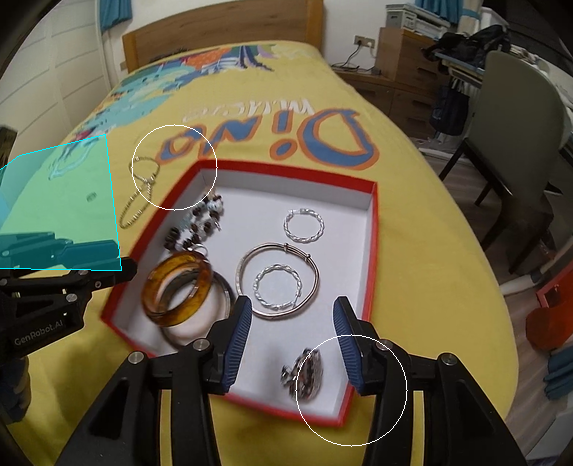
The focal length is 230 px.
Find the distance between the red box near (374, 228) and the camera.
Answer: Roughly 178 mm.
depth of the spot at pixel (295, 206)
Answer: Roughly 237 mm.
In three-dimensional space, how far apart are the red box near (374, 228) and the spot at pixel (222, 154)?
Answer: Roughly 236 mm.
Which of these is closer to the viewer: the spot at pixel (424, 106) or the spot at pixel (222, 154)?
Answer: The spot at pixel (222, 154).
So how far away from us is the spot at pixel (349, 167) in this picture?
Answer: Roughly 280 mm.
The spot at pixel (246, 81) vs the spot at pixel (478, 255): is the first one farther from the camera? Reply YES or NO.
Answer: YES.
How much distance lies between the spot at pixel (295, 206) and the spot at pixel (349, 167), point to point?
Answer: Roughly 103 mm.
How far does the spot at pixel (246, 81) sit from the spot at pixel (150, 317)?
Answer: Roughly 750 mm.
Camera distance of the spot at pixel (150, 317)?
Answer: Roughly 149 mm.
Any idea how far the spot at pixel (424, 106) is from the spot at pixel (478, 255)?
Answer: Roughly 1601 mm.
